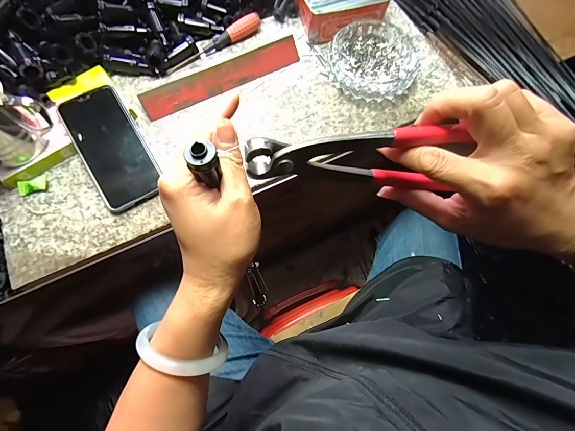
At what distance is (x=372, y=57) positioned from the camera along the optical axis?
0.433 metres

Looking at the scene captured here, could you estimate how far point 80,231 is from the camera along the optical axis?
365 mm

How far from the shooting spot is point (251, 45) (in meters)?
0.461

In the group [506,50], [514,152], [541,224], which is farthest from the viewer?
[506,50]

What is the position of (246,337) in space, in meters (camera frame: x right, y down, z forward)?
(-0.068, 0.204, 0.497)

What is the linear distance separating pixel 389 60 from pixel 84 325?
0.843 meters

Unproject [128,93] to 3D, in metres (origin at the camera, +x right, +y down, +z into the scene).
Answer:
(-0.230, -0.176, 0.432)

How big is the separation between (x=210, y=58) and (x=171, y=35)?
2.56 inches

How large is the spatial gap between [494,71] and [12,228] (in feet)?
2.276

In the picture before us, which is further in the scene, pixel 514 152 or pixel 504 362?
pixel 504 362

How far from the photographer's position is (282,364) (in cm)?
38.1

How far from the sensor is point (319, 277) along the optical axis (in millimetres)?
1198

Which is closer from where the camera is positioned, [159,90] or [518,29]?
[159,90]

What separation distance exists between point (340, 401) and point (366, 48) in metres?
0.448

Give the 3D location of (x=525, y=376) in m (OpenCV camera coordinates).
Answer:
(0.164, 0.111, 0.206)

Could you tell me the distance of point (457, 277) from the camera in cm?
52.5

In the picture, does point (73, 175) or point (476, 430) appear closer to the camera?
point (476, 430)

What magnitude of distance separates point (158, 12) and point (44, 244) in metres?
0.356

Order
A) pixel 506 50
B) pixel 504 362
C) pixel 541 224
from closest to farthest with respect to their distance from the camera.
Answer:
1. pixel 541 224
2. pixel 504 362
3. pixel 506 50

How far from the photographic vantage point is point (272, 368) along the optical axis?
0.386 meters

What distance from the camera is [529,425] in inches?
7.75

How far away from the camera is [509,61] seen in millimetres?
444

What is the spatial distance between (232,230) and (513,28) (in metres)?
0.559
